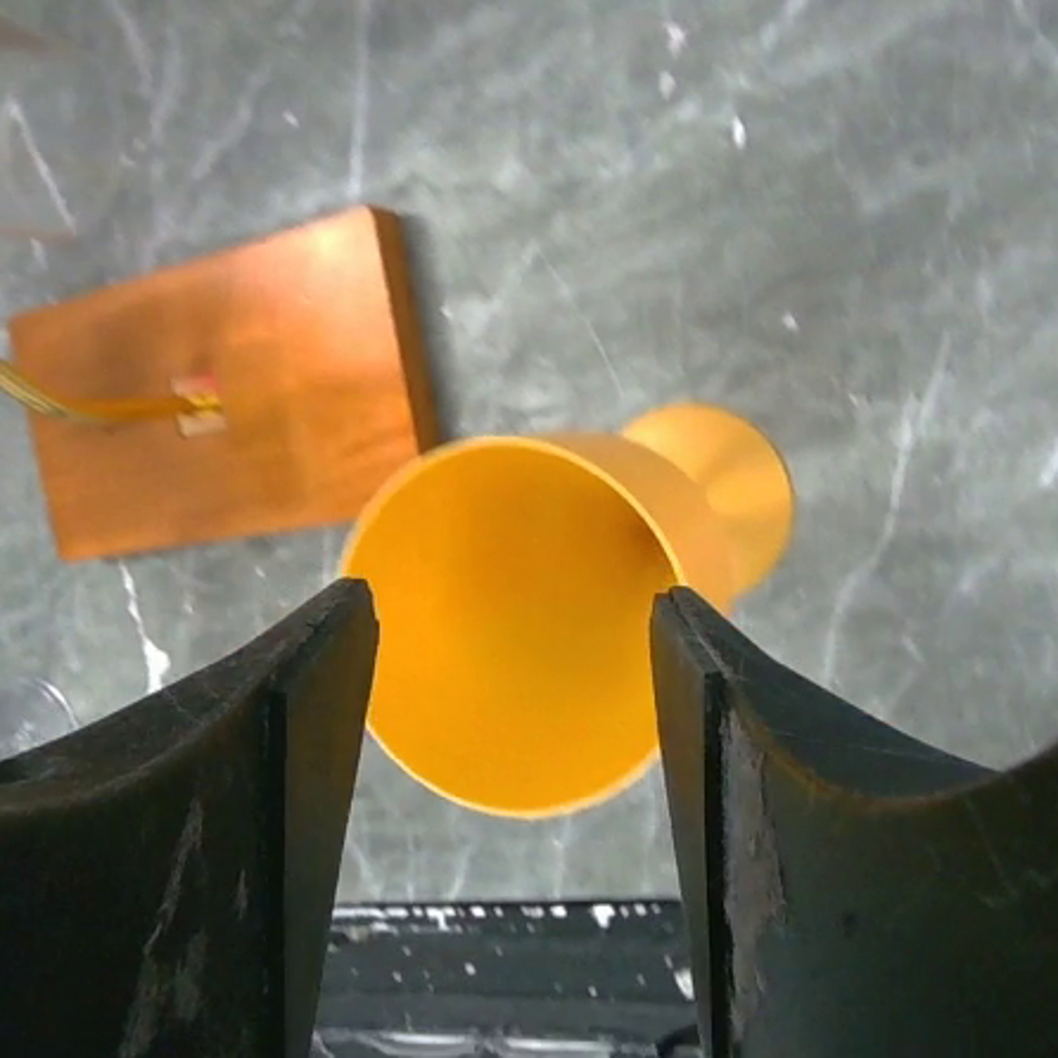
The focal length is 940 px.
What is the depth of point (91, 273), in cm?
44.2
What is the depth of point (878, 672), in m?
0.330
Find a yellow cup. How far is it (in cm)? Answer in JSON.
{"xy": [527, 613], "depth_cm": 24.7}
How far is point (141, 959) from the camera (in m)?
0.062
